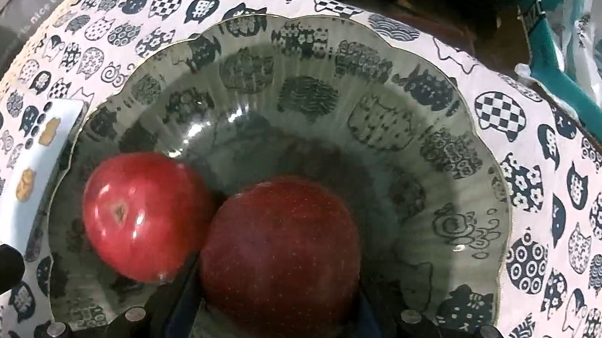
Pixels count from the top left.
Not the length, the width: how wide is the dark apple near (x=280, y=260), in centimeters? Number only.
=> 5.8
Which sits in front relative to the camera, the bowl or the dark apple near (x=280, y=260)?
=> dark apple
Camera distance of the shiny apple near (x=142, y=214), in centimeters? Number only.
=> 12.1
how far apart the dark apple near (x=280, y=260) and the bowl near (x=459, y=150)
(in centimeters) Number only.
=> 13.5
